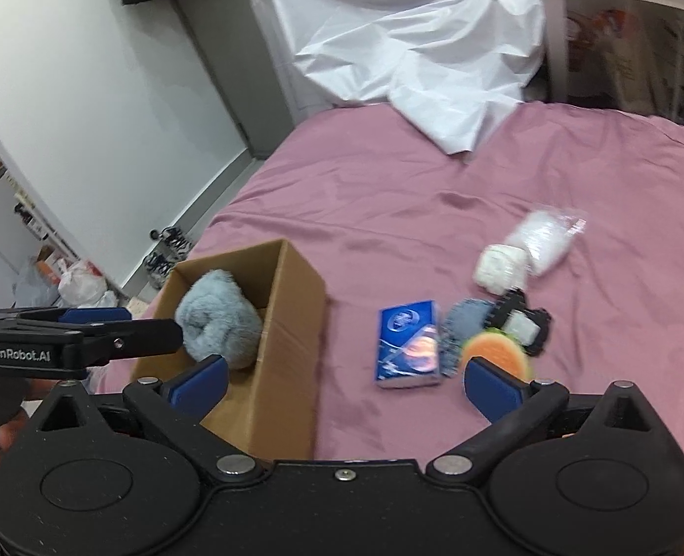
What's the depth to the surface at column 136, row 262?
1395 millimetres.

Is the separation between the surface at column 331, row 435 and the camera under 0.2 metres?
No.

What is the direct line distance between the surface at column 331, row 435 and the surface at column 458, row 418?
109 millimetres.

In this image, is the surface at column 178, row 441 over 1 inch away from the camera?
Yes.

